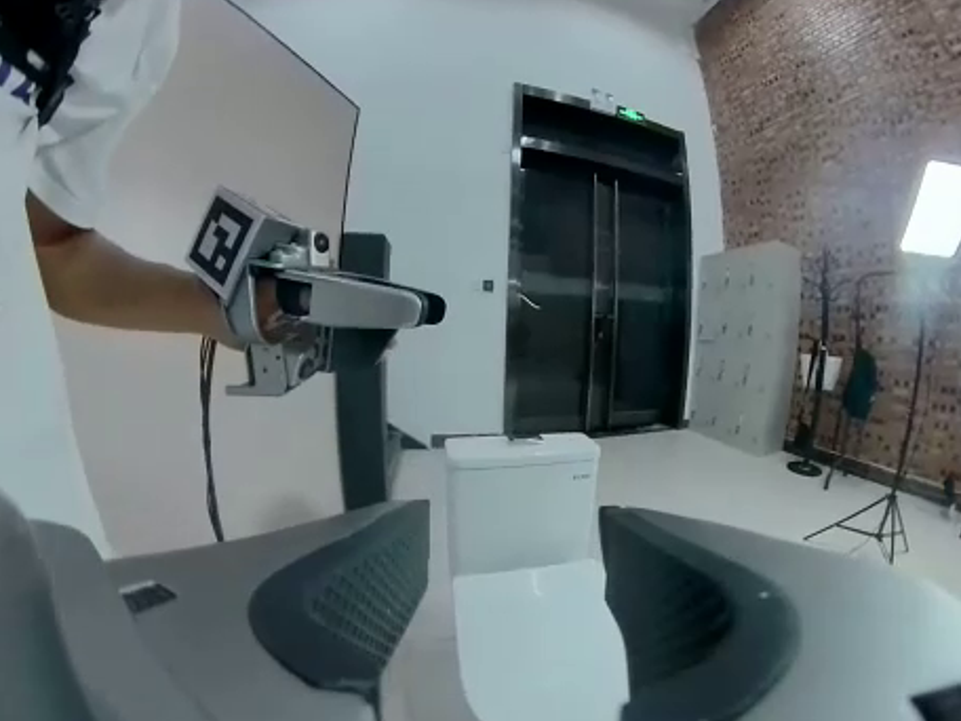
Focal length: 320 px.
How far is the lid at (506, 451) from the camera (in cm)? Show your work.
Real size: about 34.5 cm
Edges: (447, 454), (597, 448)
Size in the image = sqrt((597 - 447)^2 + (454 - 448)^2) = 150 px
Distance from the camera = focal length * real size / size in the image = 320 * 34.5 / 150 = 73.6 cm
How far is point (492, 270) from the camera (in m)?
2.53
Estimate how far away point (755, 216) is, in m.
2.67
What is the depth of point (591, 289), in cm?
292.6
